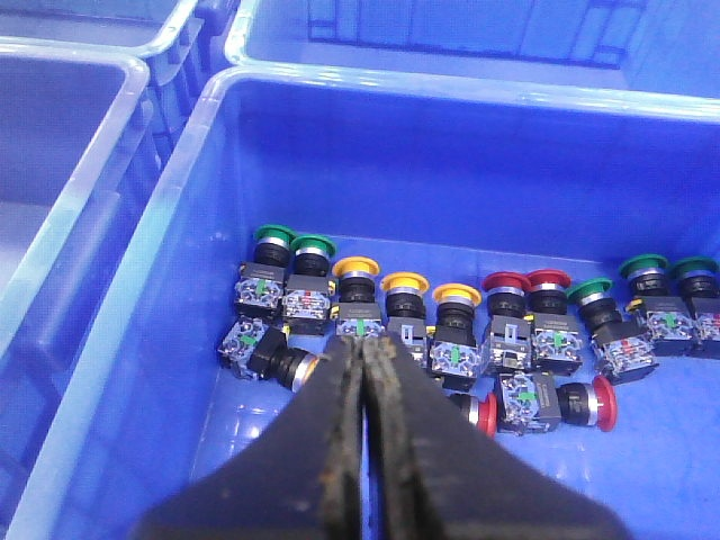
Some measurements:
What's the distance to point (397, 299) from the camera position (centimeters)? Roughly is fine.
around 42 cm
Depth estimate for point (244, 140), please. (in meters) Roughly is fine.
around 0.40 m
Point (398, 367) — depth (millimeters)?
around 102 mm
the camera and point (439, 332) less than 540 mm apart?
yes
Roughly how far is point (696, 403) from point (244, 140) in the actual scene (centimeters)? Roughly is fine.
around 39 cm
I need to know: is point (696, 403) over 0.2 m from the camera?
yes
